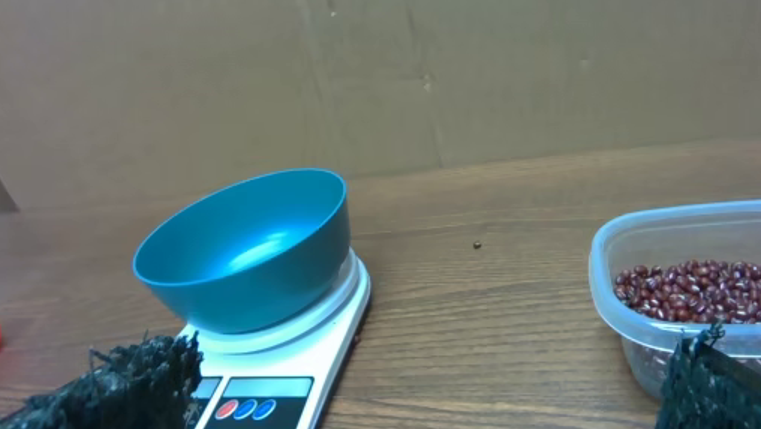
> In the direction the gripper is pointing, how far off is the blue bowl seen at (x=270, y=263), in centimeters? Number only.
19.6
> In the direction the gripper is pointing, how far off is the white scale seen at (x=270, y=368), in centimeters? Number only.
18.4
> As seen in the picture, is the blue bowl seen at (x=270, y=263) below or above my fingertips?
above
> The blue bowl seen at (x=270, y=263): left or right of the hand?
left
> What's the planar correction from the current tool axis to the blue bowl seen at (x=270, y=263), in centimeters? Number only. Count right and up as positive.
[-10.9, -10.9]
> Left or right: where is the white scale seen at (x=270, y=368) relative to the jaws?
left
